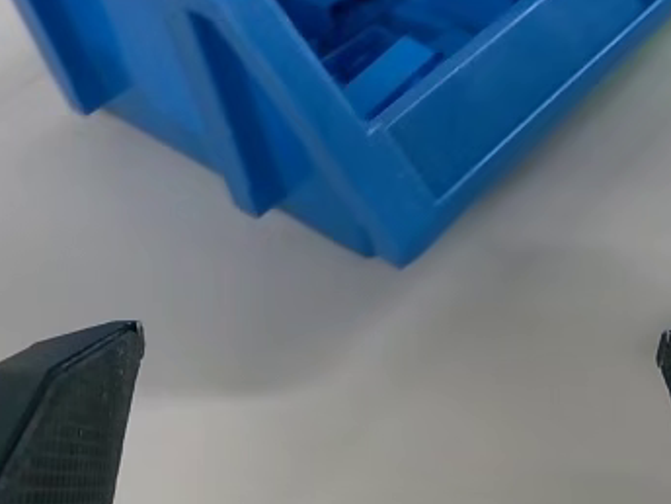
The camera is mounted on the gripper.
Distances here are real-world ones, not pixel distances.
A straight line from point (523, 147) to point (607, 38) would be 1.6 in long.
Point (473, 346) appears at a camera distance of 6.7 in.
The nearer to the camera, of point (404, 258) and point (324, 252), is point (404, 258).
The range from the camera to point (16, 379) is 2.9 in.
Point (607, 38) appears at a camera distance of 7.7 in.
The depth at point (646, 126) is 8.2 in.
